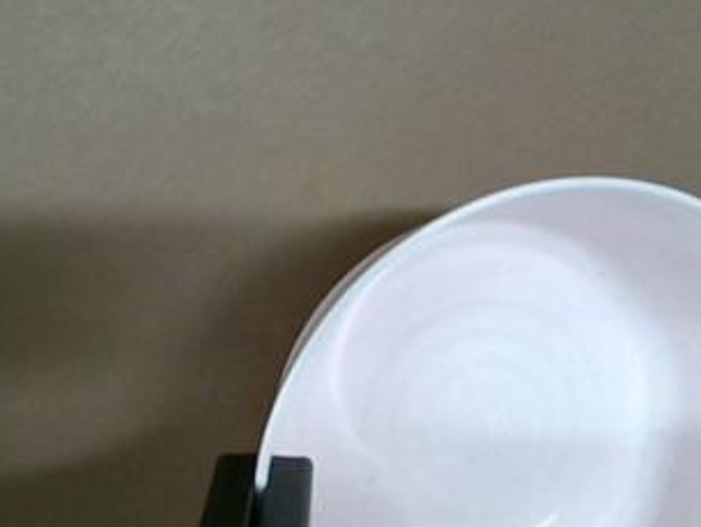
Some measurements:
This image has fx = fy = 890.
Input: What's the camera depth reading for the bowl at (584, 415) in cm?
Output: 20.6 cm from the camera.
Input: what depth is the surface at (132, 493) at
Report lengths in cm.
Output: Roughly 19.3 cm.
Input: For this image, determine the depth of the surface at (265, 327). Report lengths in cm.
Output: Somewhere near 19.7 cm.
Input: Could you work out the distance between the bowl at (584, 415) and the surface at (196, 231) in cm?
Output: My estimate is 9.6 cm.
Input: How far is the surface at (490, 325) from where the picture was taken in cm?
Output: The surface at (490, 325) sits about 19.9 cm away.
